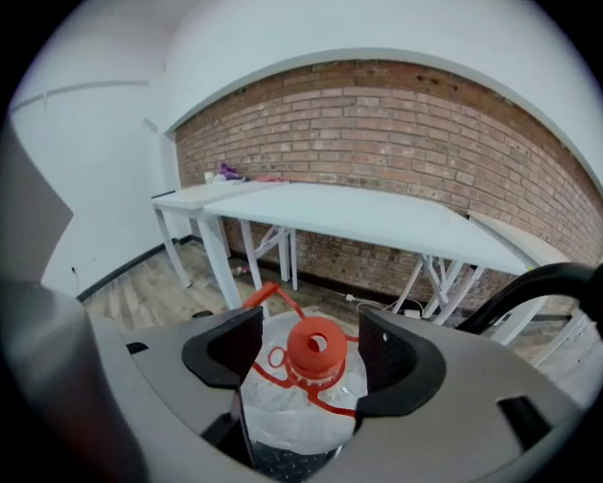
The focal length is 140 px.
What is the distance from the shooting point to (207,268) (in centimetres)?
127.9

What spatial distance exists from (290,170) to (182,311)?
4.041 feet

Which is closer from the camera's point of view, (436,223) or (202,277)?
(436,223)

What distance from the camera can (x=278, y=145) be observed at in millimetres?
783

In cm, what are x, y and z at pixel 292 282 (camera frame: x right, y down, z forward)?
(-7.0, 33.1, 113.8)

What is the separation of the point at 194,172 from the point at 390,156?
172.3 cm

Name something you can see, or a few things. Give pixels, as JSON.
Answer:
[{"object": "water jug", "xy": [299, 411]}]

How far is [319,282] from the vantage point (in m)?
1.078

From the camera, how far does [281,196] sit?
17.80 inches

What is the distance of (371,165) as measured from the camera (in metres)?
0.623

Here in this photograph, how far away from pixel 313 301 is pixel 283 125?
45.19 inches

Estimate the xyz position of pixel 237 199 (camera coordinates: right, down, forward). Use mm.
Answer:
(-205, -133, 433)

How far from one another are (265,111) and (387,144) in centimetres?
74.7

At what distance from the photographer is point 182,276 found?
0.996m

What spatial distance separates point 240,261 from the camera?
1400 millimetres

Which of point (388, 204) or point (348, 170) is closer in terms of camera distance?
point (388, 204)

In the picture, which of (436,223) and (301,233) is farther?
(301,233)

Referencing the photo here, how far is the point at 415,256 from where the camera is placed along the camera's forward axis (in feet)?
2.284
